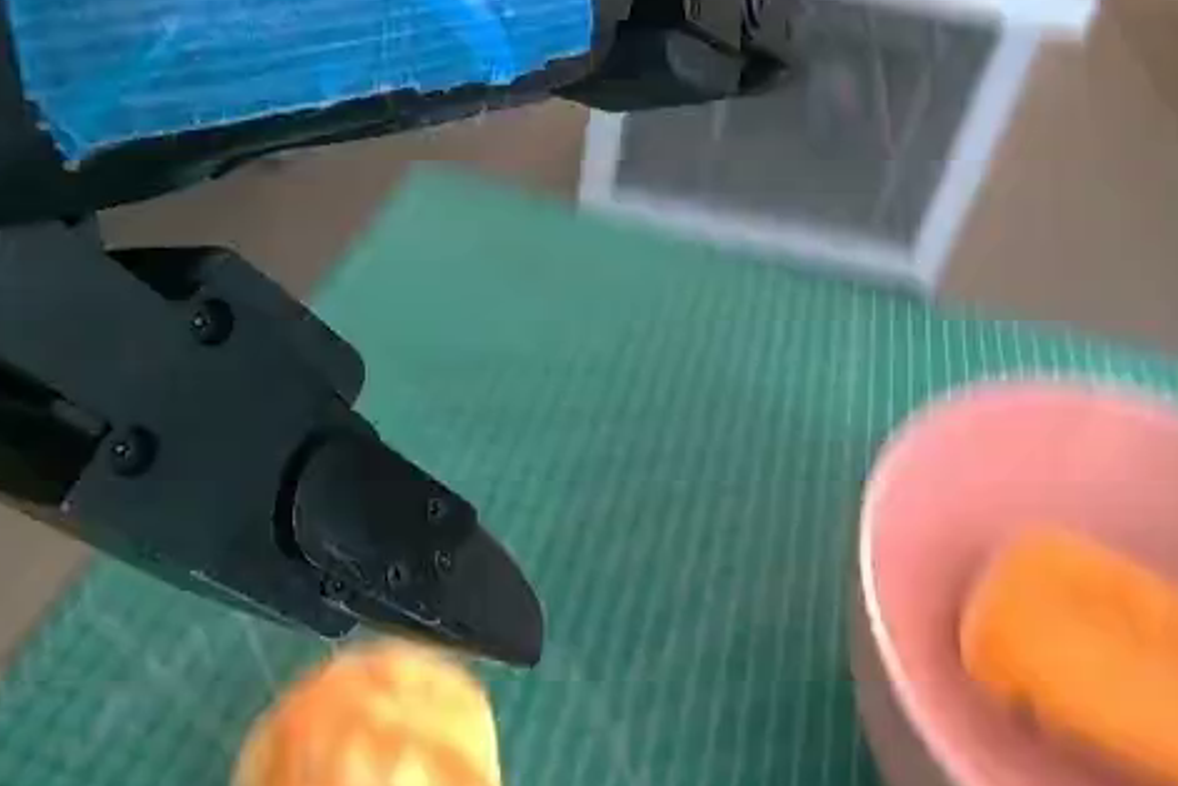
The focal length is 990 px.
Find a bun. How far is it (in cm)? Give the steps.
Pixel: (366, 749)
Edge pixels: (243, 739), (496, 739)
Span in pixels = 496 - 243 = 253 px
Actual span ≈ 7.1 cm
Distance from the camera = focal length × actual span / span in pixels = 990 × 7.1 / 253 = 27.8 cm
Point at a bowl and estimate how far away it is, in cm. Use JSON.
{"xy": [926, 642], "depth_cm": 32.5}
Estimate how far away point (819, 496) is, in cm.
41.5
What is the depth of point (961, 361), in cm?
50.2
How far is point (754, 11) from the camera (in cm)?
12.8
